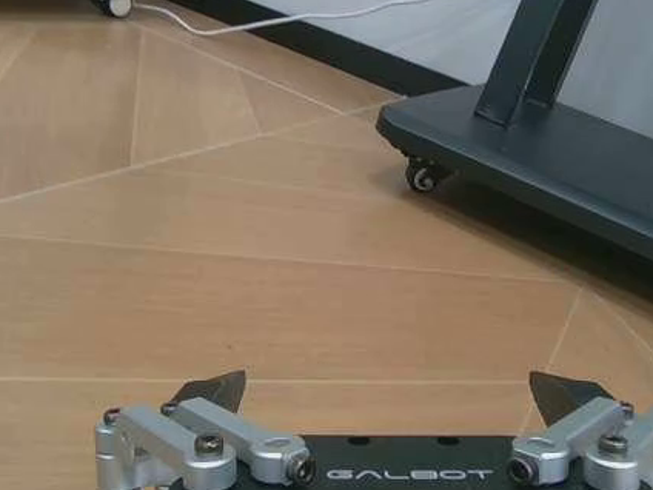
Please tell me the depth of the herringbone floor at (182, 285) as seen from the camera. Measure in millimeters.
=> around 421 millimeters
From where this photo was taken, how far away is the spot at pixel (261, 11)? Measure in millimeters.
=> around 1174 millimeters
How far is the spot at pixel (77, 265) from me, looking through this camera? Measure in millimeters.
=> around 413 millimeters
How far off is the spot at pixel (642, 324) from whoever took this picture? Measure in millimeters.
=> around 537 millimeters
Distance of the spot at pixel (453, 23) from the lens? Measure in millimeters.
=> around 1000 millimeters
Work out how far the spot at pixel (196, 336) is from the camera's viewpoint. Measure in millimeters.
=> around 378 millimeters
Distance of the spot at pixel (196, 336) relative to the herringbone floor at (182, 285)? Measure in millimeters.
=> around 55 millimeters
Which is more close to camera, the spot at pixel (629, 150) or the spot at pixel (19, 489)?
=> the spot at pixel (19, 489)
